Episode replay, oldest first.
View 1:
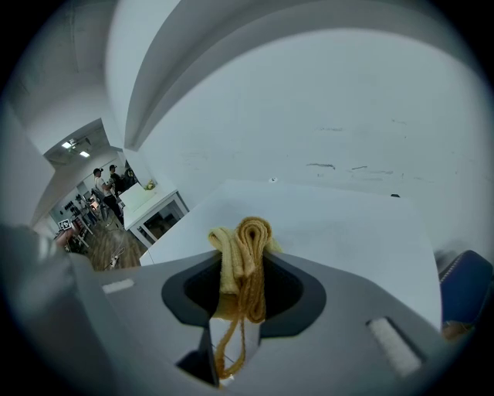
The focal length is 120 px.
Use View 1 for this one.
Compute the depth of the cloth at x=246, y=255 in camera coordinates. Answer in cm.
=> About 9.4 cm.
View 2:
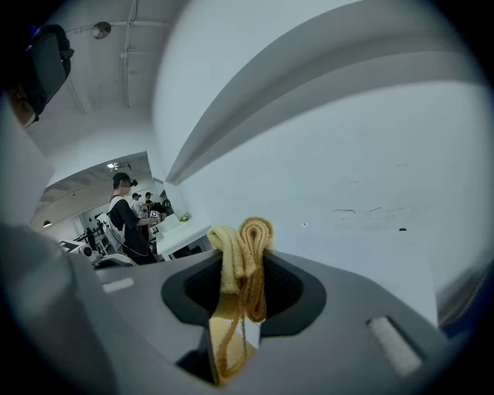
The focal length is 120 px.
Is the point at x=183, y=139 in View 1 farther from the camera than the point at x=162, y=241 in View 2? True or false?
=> False.
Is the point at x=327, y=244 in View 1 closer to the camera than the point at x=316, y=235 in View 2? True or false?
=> True.
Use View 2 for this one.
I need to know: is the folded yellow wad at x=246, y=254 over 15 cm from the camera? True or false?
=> False.
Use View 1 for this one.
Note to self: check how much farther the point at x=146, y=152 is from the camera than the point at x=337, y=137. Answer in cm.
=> About 88.0 cm.
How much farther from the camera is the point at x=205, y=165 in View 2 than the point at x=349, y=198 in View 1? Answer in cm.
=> 75.8 cm.
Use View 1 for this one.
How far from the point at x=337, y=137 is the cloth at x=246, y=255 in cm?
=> About 33.5 cm.
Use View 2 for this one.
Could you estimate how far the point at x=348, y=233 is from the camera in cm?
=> About 33.6 cm.
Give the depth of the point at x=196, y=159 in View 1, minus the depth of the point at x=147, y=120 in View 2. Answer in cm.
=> -120.1 cm.
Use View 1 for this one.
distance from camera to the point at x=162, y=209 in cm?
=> About 191.1 cm.
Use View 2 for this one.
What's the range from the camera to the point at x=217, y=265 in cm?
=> About 8.3 cm.
